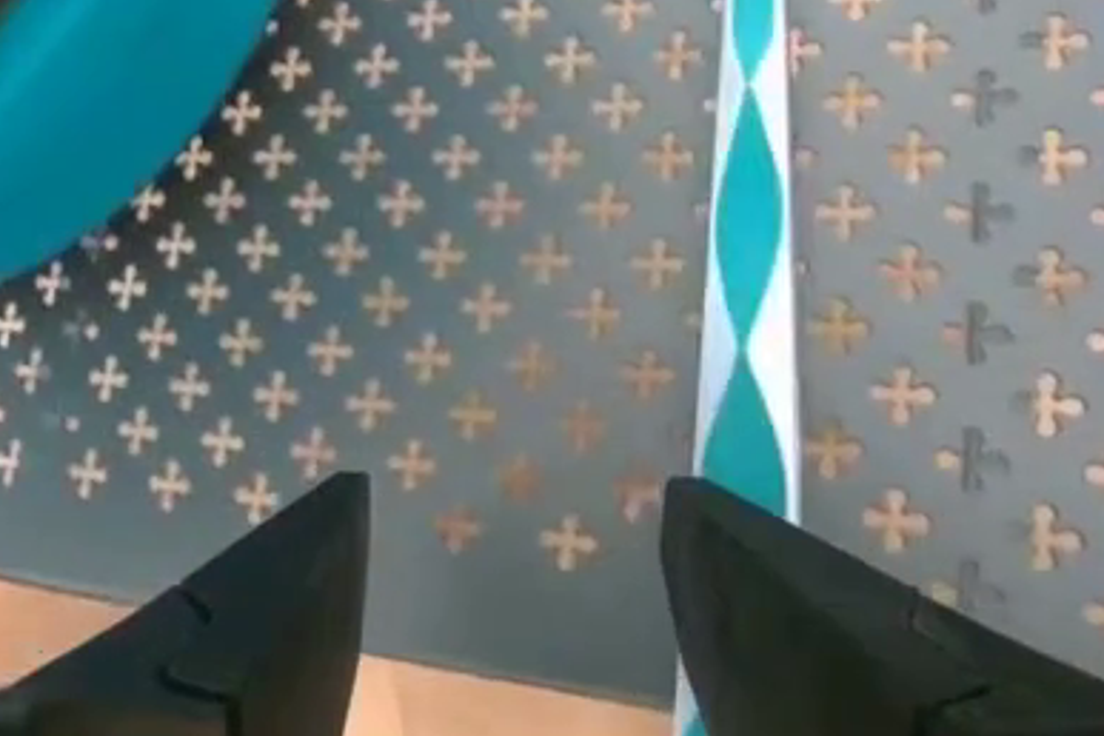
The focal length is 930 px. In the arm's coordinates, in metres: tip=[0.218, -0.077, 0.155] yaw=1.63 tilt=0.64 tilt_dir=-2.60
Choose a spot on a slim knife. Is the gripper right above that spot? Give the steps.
Slim knife: pixel (754, 292)
Spot straight below the gripper: (571, 512)
Gap right in the picture ~ 0.026 m
Gap up in the picture ~ 0.029 m
Picture right, in the arm's axes = (cos(yaw), sin(yaw)) = (cos(1.63), sin(1.63)) = (-0.059, 0.998)
Picture up, in the arm's axes = (-sin(yaw), cos(yaw)) = (-0.998, -0.059)
Move = gap right * picture right + gap up * picture up = 0.026 * (-0.059, 0.998) + 0.029 * (-0.998, -0.059) = (-0.030, 0.024) m
Target = tip + move = (0.218, -0.077) + (-0.030, 0.024) = (0.188, -0.053) m
Distance to move = sqrt((-0.030)**2 + 0.024**2) = 0.038 m
Lined up (within 0.02 m)? 0.038 >= 0.02, so no
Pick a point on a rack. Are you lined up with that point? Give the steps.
Rack: pixel (455, 261)
Spot straight below the gripper: (571, 512)
Gap right in the picture ~ -0.017 m
Gap up in the picture ~ 0.037 m
Picture right, in the arm's axes = (cos(yaw), sin(yaw)) = (cos(1.63), sin(1.63)) = (-0.059, 0.998)
Picture up, in the arm's axes = (-sin(yaw), cos(yaw)) = (-0.998, -0.059)
Move = gap right * picture right + gap up * picture up = -0.017 * (-0.059, 0.998) + 0.037 * (-0.998, -0.059) = (-0.036, -0.019) m
Target = tip + move = (0.218, -0.077) + (-0.036, -0.019) = (0.182, -0.096) m
Distance to move = sqrt((-0.036)**2 + (-0.019)**2) = 0.041 m
Lined up (within 0.02 m)? 0.041 >= 0.02, so no
